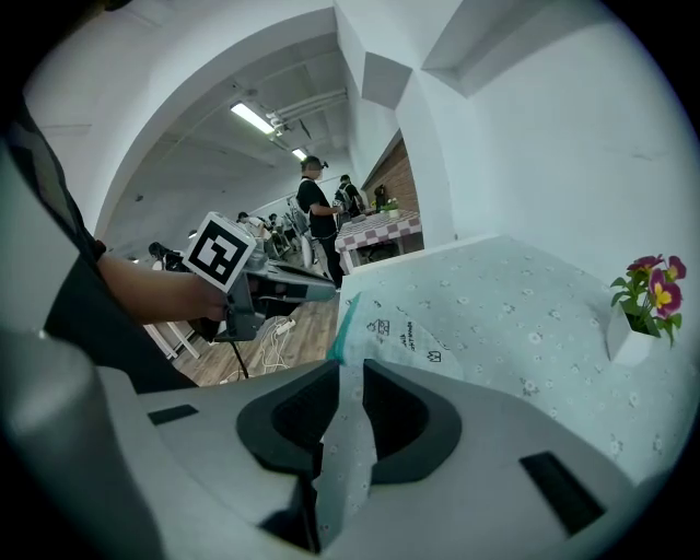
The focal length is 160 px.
Operator: Guess how far point <339, 240> is from the lens.
Robot: 1.32 metres.
Operator: Point <203, 208> or point <263, 330>, farther from camera?
Robot: Point <203, 208>.
Operator: Depth-wise, which is further back, point <398, 181> or point <289, 291>?
Robot: Point <398, 181>.
Operator: Distance between point <263, 330> and point <339, 240> please
Robot: 1.48 metres.
Operator: Report the depth value at point <444, 198>.
Robot: 0.63 metres.
